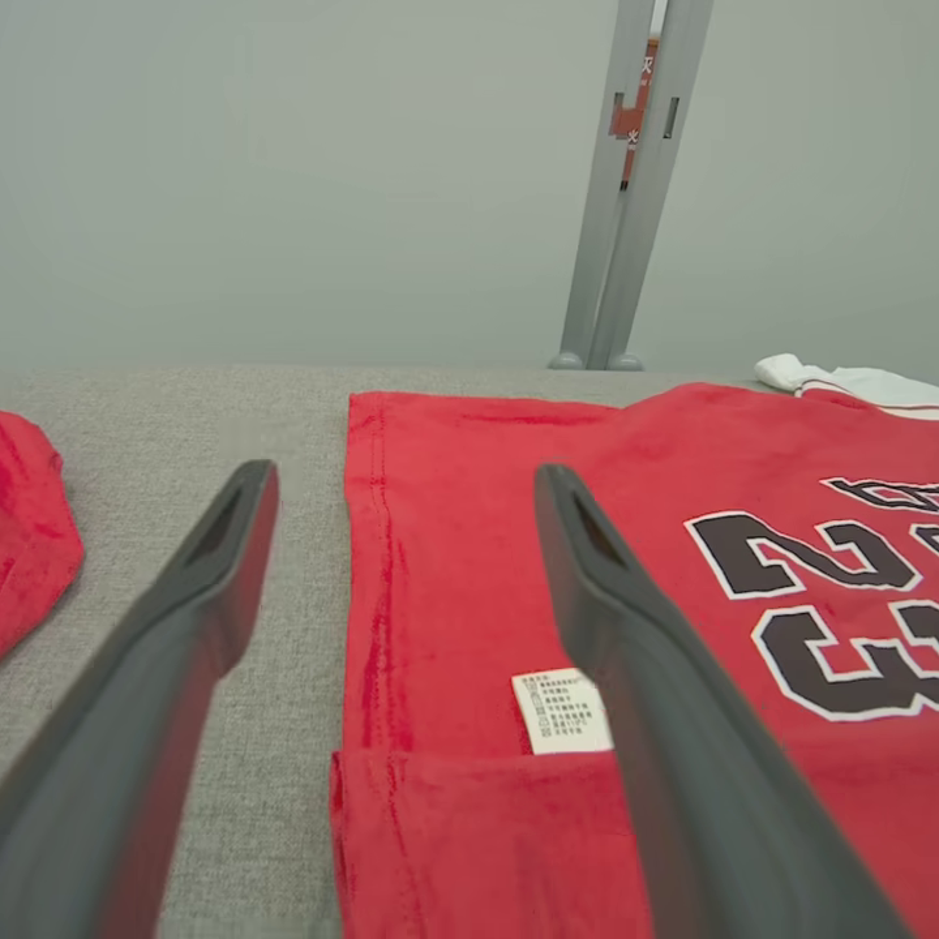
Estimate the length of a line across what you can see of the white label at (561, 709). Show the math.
Real size ≈ 2.6 cm
Endpoints: (551, 670), (572, 752)
Size in pixels = √((572 - 551)² + (752 - 670)²) = 85 px
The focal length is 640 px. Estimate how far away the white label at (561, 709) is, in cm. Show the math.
Distance from the camera = focal length × real size / size in pixels = 640 × 2.6 / 85 = 19.6 cm
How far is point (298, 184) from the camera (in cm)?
62.6
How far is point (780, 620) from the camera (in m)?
0.225
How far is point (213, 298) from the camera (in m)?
0.693
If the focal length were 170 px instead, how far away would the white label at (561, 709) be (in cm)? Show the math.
Distance from the camera = focal length × real size / size in pixels = 170 × 2.6 / 85 = 5.2 cm
